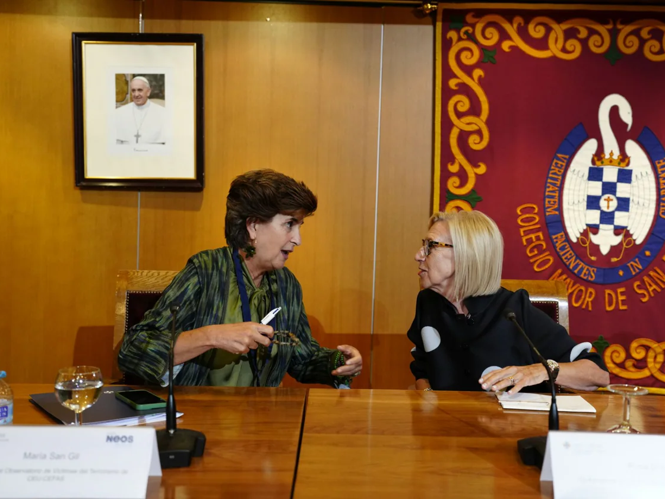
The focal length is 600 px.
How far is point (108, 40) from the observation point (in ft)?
10.1

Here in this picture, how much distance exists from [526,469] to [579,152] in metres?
2.38

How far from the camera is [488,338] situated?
80.8 inches

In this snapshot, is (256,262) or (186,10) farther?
(186,10)

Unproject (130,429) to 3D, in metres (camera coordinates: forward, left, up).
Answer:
(1.07, 0.36, -0.32)

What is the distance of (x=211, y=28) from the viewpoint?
3143 millimetres

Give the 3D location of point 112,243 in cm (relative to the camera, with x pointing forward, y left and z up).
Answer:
(319, 117, 3)

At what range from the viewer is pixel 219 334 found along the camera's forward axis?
1.73 m

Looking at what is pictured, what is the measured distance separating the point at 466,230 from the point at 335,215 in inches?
48.9

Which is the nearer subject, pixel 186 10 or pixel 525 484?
pixel 525 484

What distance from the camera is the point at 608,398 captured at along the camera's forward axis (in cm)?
180

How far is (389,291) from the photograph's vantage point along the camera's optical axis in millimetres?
3248

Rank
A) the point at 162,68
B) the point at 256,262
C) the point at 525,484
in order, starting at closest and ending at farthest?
1. the point at 525,484
2. the point at 256,262
3. the point at 162,68

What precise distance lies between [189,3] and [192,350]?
2.13 metres

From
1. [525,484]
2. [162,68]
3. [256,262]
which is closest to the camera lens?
[525,484]

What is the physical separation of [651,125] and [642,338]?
1.15 meters

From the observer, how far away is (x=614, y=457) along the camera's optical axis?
1054mm

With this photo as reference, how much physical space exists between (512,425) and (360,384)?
1.83m

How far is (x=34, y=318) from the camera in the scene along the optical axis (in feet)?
10.5

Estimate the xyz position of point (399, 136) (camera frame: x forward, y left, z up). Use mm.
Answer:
(3221, -361, 607)

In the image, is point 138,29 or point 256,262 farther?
point 138,29

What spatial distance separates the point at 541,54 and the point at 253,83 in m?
1.54

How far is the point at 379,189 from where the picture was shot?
10.6ft
